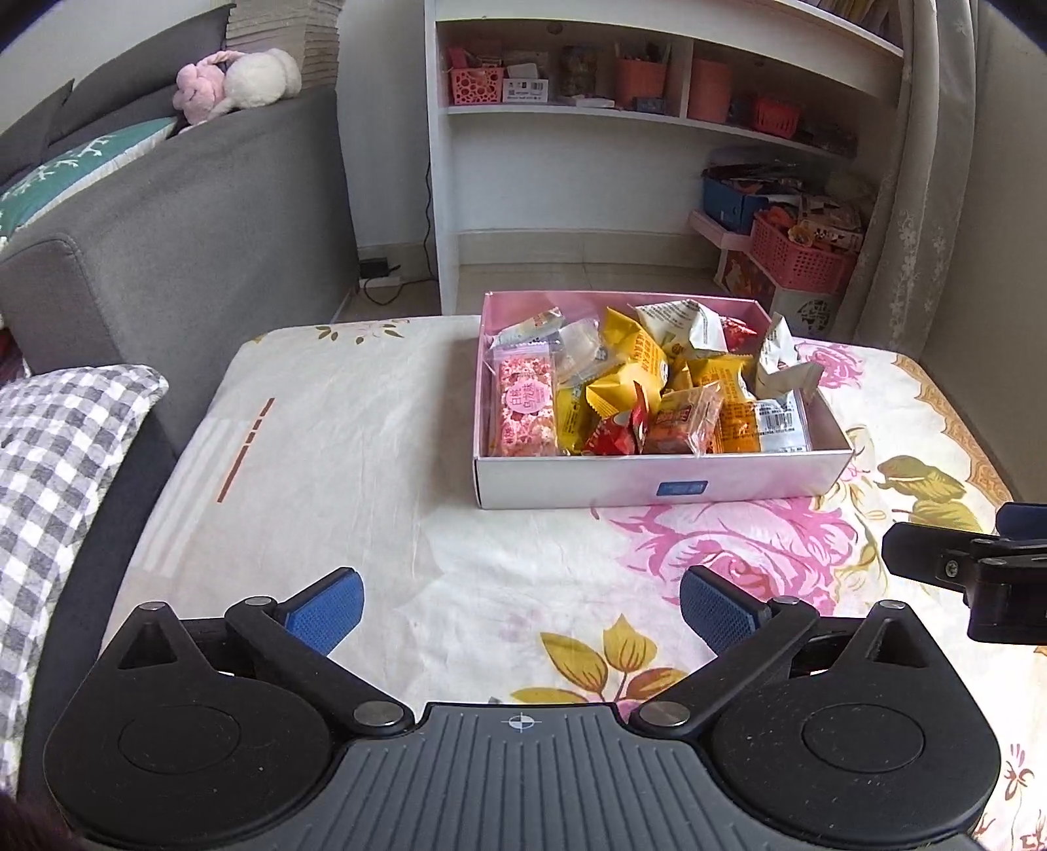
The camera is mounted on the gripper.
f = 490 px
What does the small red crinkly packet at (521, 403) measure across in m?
0.039 meters

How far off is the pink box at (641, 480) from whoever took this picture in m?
0.283 meters

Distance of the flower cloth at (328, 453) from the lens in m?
0.333 meters

